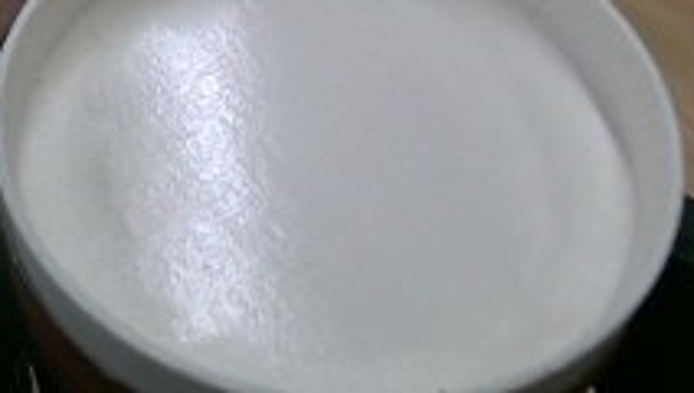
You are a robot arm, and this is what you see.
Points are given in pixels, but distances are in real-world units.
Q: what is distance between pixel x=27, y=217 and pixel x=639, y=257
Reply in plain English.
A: The vector from pixel x=27, y=217 to pixel x=639, y=257 has a length of 59 millimetres.
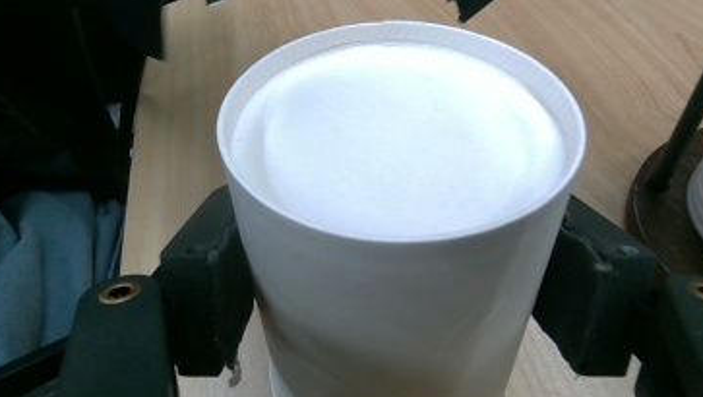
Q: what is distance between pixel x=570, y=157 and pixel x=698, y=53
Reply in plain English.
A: The vector from pixel x=570, y=157 to pixel x=698, y=53 has a length of 246 millimetres.
